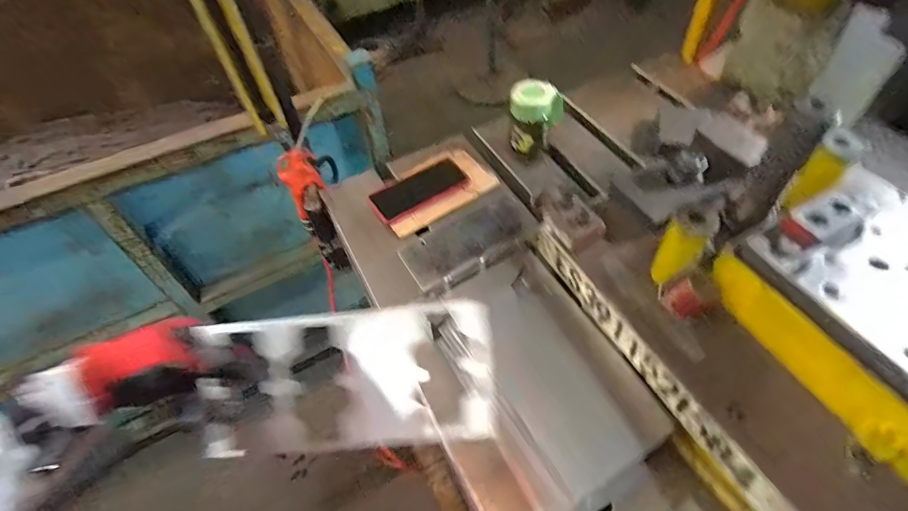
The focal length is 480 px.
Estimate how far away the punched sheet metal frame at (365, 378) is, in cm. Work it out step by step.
Edges: (192, 336), (489, 312)
Physical span ≈ 27.2 cm
Span in the image = √((489 - 192)² + (336 - 312)²) = 298 px
Depth = focal length · physical span / span in the image = 480 · 27.2 / 298 = 43.8 cm
